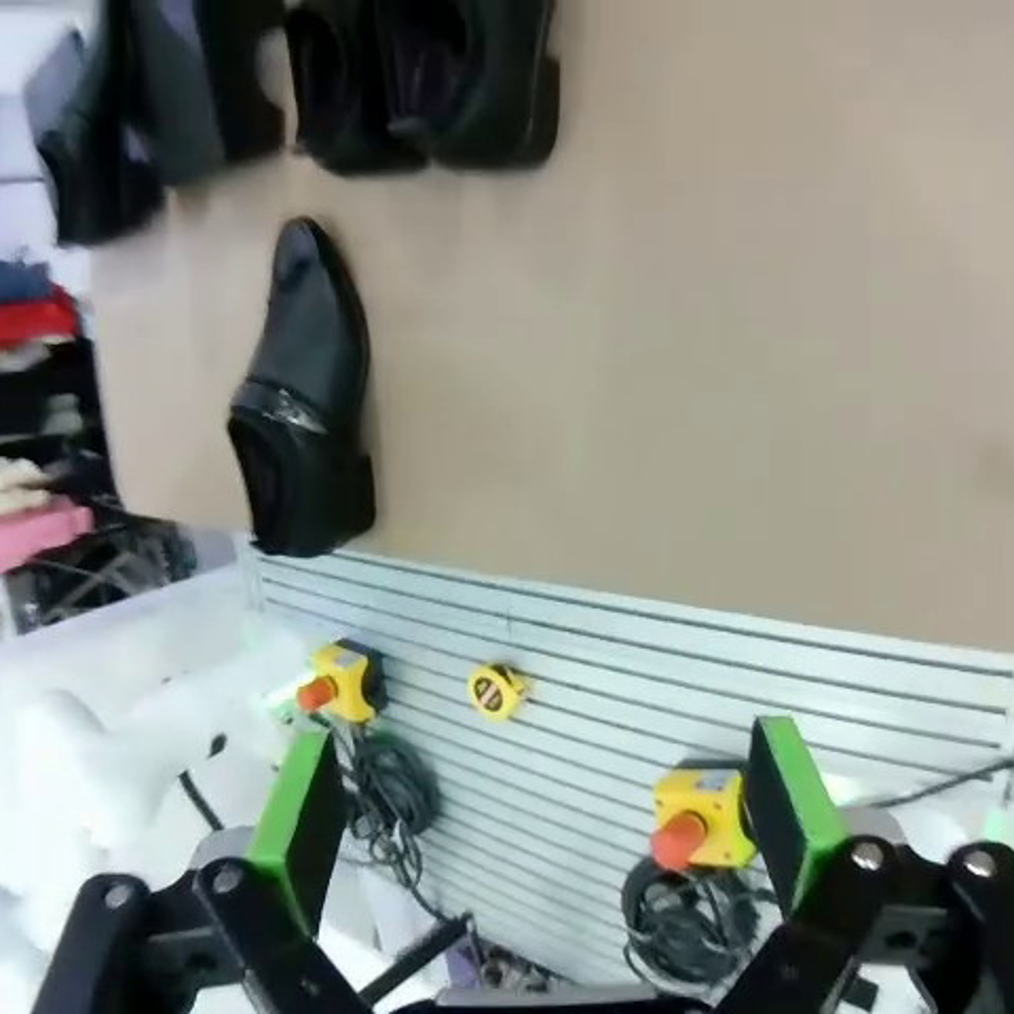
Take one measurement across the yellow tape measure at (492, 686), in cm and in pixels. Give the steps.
Physical size ≈ 5.8 cm
Edge pixels: (475, 669), (514, 708)
Apparent size = √((514 - 475)² + (708 - 669)²) = 55 px
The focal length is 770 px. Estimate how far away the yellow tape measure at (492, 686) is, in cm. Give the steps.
Depth = focal length × physical size / apparent size = 770 × 5.8 / 55 = 81.2 cm
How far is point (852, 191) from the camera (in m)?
0.340
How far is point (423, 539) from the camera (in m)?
0.606
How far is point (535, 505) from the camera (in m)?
0.526
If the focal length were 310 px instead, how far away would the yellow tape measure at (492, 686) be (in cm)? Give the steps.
Depth = focal length × physical size / apparent size = 310 × 5.8 / 55 = 32.7 cm
